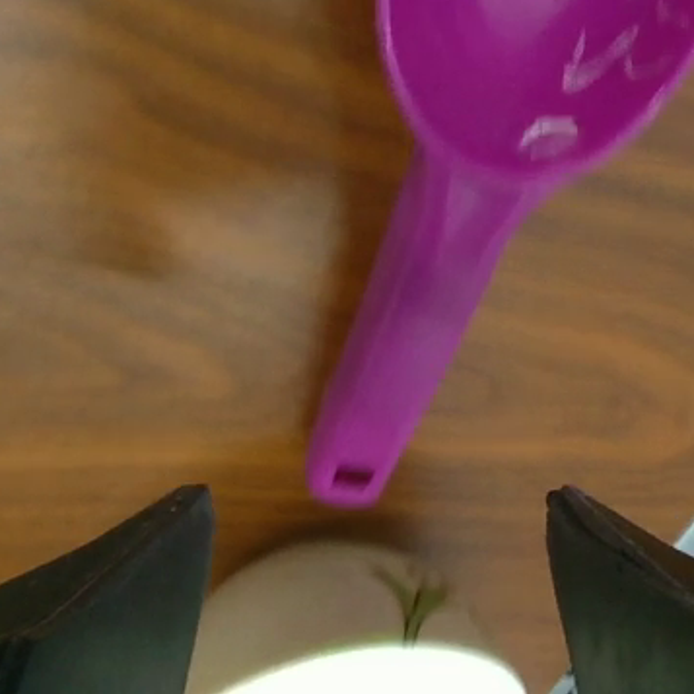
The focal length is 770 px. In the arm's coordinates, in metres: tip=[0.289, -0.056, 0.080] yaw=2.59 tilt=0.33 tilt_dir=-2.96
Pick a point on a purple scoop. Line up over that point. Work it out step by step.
Purple scoop: pixel (533, 43)
Where the gripper would land: (312, 318)
Gap right in the picture ≈ 0.044 m
Gap up in the picture ≈ 0.071 m
Picture right, in the arm's axes = (cos(yaw), sin(yaw)) = (cos(2.59), sin(2.59)) = (-0.852, 0.524)
Picture up, in the arm's axes = (-sin(yaw), cos(yaw)) = (-0.524, -0.852)
Move = gap right × picture right + gap up × picture up = 0.044 × (-0.852, 0.524) + 0.071 × (-0.524, -0.852) = (-0.075, -0.037) m
Goal = tip + move = (0.289, -0.056) + (-0.075, -0.037) = (0.214, -0.093) m
Length of the move = √((-0.075)² + (-0.037)²) = 0.084 m
Lined up already (within 0.02 m)? 0.084 ≥ 0.02, so no
